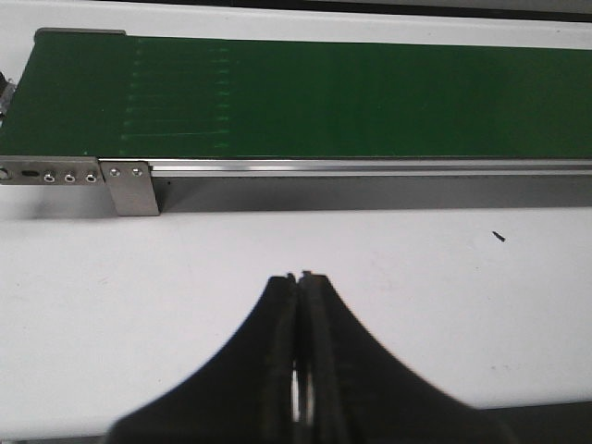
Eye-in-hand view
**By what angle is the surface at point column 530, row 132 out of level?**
0°.

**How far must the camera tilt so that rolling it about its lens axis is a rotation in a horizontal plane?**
34°.

